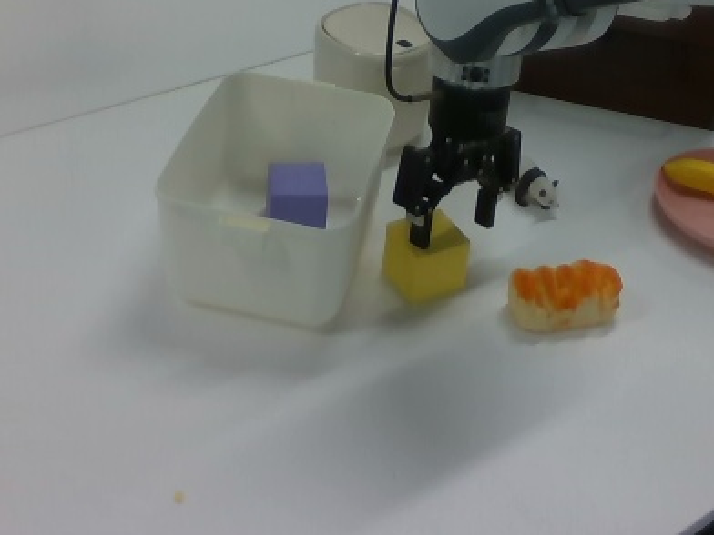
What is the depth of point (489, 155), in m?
1.063
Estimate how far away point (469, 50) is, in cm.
86.5
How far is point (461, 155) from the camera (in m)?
1.049
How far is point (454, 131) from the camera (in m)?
1.023
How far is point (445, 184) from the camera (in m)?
1.039
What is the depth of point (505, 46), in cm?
87.5
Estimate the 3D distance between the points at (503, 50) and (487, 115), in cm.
14.4
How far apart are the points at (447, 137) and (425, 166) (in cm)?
3.5
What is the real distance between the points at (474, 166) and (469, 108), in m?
0.078
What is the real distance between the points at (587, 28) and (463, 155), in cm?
19.6
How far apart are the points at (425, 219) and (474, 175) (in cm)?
6.7
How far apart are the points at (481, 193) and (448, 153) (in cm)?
10.0
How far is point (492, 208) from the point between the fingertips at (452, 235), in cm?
5.0
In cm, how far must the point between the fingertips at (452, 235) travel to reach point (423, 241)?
5.1
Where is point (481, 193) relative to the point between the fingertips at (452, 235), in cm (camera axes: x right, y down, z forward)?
3.1, -4.0, 2.1
